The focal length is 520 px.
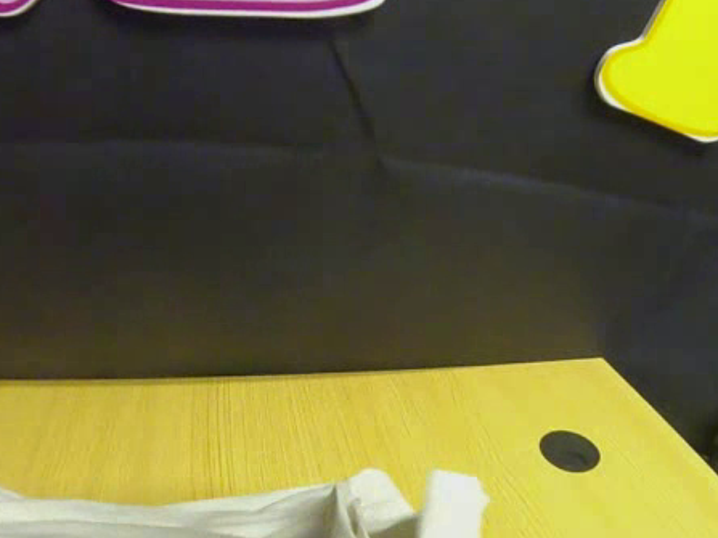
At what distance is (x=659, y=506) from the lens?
30.1cm

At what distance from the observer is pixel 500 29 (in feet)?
0.808

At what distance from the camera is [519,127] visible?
0.288 m

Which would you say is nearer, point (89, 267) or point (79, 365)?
point (89, 267)

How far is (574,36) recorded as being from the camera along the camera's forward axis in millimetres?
253

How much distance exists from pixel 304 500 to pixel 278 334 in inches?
5.51

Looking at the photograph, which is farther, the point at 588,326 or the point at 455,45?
the point at 588,326

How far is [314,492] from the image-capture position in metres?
0.294

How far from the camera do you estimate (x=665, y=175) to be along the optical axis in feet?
1.067

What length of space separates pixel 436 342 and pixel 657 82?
286 mm

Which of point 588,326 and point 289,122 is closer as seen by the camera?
point 289,122

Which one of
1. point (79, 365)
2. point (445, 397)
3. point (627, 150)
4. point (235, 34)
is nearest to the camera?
point (235, 34)

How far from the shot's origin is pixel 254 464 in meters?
0.323

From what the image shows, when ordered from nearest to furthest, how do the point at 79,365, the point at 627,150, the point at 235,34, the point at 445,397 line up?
the point at 235,34
the point at 627,150
the point at 79,365
the point at 445,397

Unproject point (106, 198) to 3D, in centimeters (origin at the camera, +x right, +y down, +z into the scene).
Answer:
(-14.3, -5.0, 26.7)

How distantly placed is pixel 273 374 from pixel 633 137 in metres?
0.348

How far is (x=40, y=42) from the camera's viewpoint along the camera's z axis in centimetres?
19.9

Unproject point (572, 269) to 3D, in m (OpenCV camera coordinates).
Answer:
(0.165, -0.004, 0.375)

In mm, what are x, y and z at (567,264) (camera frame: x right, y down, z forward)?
(159, -8, 371)

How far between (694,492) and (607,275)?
0.724ft

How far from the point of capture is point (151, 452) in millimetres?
323

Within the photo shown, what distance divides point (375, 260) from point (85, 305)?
0.657 ft

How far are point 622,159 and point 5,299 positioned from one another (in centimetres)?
43.3
